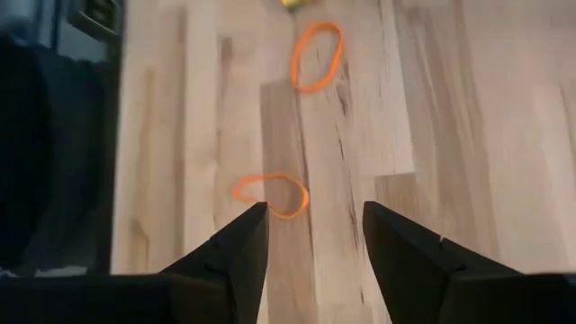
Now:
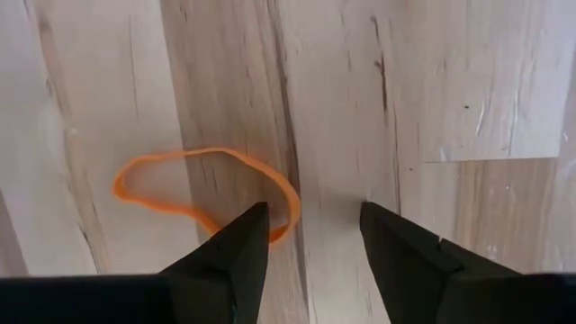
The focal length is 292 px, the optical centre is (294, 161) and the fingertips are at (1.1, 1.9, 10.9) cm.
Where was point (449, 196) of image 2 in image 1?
[373, 191]
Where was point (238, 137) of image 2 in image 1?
[285, 169]
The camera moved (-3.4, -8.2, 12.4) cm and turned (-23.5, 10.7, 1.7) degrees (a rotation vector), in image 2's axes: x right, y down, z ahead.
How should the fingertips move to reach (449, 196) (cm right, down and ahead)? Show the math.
Same point in image 1: (373, 191)
Lens distortion: small
With the camera's turn undone = (373, 191) rotated by (23.5, -10.7, -1.7) degrees = (317, 67)
Shift in x = 317 - 449 = -132 px
Pixels from centre = 317 - 294 = 23 px
Depth = (focal length * move right - pixels from centre * move ahead) / shift = (292 * (-3.4) - 23 * 12.4) / (-132) = (-992.8 - 285.2) / (-132) = -1278 / (-132) = 9.7 cm
Right of the camera = (x - centre x) * depth / focal length = (449 - 294) * 9.7 / 292 = 5.1 cm
Down from the camera = (y - centre y) * depth / focal length = (196 - 161) * 9.7 / 292 = 1.2 cm
Offset = (right, down, depth) - fingertips = (5.1, 1.2, 9.7) - (1.1, 1.9, 10.9) = (4.0, -0.7, -1.2) cm
Between the fingers? maybe
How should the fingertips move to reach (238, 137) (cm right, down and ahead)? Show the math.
Same point in image 1: (285, 169)
Lens distortion: small
With the camera's turn undone = (285, 169) rotated by (23.5, -10.7, -1.7) degrees = (224, 43)
Shift in y = 43 - 137 = -94 px
Pixels from centre = 43 - 161 = -118 px
Depth = (focal length * move down - pixels from centre * move ahead) / shift = (292 * (-8.2) - (-118) * 12.4) / (-94) = (-2394.4 - (-1463.2)) / (-94) = -931.2 / (-94) = 9.9 cm
Right of the camera = (x - centre x) * depth / focal length = (238 - 294) * 9.9 / 292 = -1.9 cm
Down from the camera = (y - centre y) * depth / focal length = (137 - 161) * 9.9 / 292 = -0.8 cm
Offset = (right, down, depth) - fingertips = (-1.9, -0.8, 9.9) - (1.1, 1.9, 10.9) = (-3.0, -2.7, -1.0) cm
Between the fingers? no
